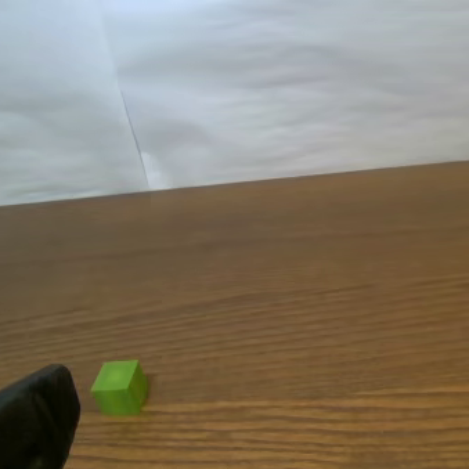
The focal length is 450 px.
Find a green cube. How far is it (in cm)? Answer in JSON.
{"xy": [119, 385], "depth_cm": 31.5}
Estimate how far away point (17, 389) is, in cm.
8.3
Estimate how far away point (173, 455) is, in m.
0.287
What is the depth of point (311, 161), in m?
0.634
